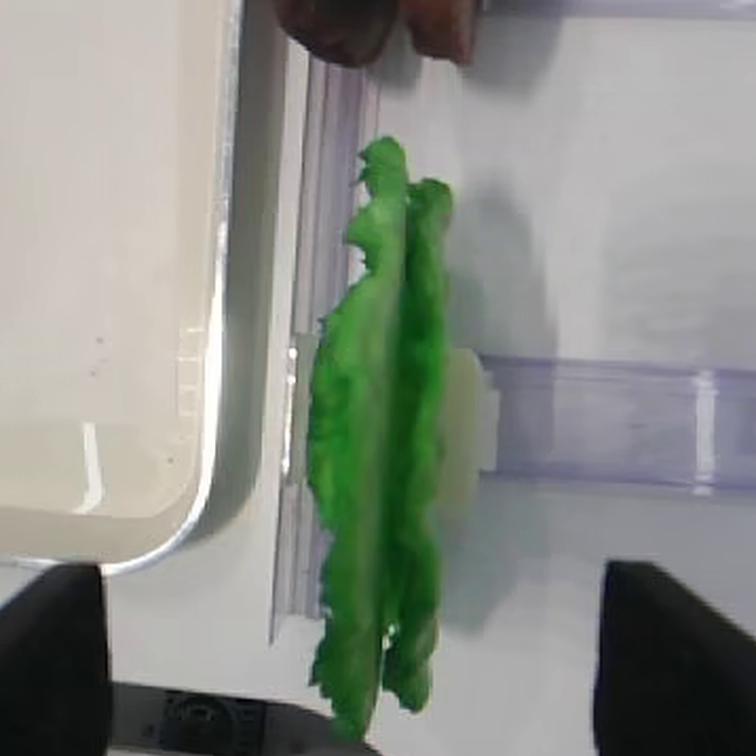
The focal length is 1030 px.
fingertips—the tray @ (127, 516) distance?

approximately 18.9 cm

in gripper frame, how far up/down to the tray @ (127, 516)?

down: 6.9 cm

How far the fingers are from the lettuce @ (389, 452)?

approximately 6.1 cm

